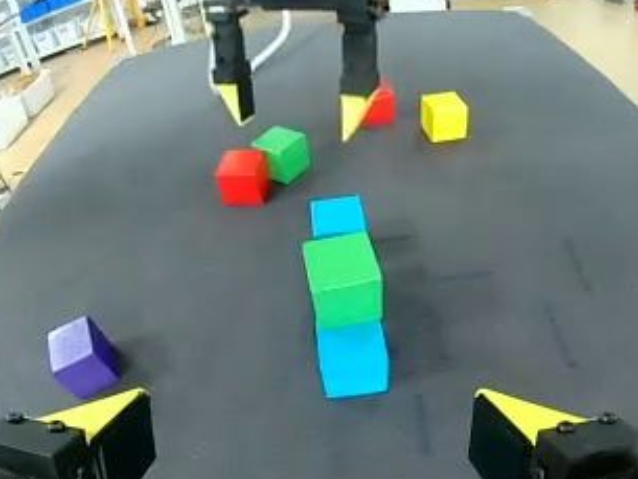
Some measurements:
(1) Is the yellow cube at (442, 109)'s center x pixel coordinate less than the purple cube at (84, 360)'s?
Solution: no
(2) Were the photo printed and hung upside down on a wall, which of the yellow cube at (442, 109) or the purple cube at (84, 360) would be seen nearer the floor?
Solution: the yellow cube
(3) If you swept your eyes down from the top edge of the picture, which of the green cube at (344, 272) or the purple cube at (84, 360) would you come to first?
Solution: the green cube
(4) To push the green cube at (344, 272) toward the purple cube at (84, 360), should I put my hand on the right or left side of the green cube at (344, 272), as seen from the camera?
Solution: right
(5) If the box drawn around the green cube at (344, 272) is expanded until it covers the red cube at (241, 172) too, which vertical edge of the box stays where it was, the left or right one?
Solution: right
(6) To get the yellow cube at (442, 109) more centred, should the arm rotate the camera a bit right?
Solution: yes
